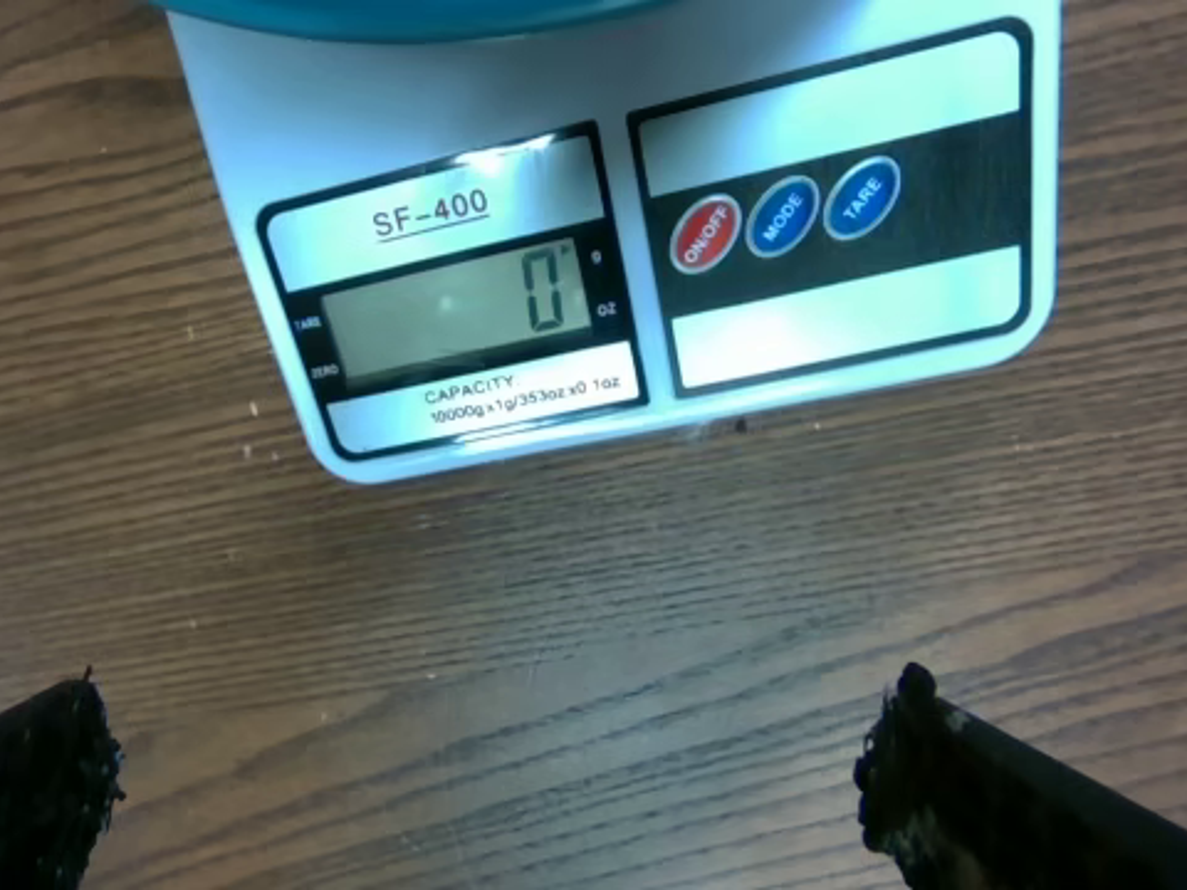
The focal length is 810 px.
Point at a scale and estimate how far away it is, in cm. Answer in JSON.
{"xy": [654, 273], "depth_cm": 15.6}
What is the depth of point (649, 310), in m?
0.16
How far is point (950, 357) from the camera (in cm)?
15.8
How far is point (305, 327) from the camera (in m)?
0.17
